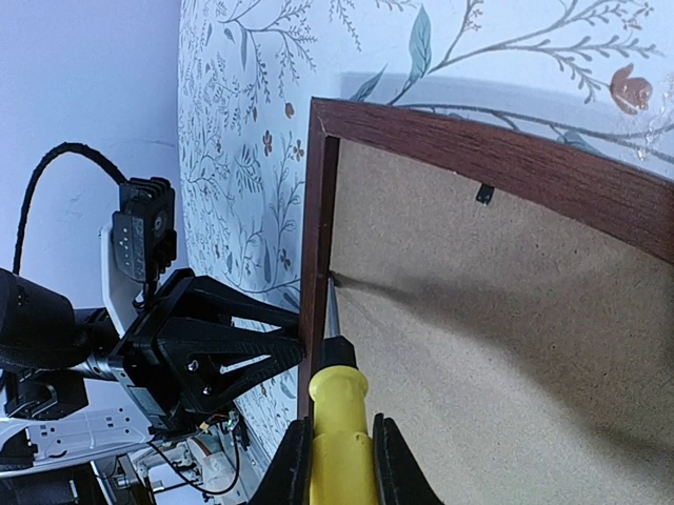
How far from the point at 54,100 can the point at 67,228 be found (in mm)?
234

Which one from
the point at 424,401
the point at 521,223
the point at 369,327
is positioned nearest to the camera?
the point at 521,223

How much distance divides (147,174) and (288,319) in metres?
0.526

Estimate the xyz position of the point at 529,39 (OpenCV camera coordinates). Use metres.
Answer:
(0.052, -0.058, 0.077)

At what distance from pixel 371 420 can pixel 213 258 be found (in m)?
0.324

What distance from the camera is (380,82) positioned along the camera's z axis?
13.1cm

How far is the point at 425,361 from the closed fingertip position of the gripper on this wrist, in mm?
46

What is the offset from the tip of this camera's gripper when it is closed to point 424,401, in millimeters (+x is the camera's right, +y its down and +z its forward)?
(32, 7, 36)

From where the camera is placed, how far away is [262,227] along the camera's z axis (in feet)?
0.861

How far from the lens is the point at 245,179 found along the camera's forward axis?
0.276 metres

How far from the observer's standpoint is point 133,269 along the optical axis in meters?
0.172

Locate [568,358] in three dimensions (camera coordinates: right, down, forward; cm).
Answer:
(6.0, 2.8, 7.8)

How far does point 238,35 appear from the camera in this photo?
0.820 ft

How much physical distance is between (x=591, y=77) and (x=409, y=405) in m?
0.134

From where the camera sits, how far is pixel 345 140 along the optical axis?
143mm

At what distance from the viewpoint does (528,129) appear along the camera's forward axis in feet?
0.279

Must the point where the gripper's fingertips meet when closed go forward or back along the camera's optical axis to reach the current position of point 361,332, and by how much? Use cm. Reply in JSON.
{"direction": "forward", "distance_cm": 6.6}

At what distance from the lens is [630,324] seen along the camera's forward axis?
0.063 meters

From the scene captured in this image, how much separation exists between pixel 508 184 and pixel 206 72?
1.202ft

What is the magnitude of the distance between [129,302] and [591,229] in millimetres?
224

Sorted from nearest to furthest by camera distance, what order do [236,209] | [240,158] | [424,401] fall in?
[424,401]
[240,158]
[236,209]

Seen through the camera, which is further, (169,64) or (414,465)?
(169,64)

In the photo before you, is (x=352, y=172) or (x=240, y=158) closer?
(x=352, y=172)

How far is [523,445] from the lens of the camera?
0.091 metres

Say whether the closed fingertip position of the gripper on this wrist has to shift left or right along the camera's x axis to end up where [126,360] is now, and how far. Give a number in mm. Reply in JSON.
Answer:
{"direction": "left", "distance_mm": 118}

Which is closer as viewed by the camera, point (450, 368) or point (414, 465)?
point (414, 465)

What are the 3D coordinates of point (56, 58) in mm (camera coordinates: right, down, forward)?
(-484, -330, 421)
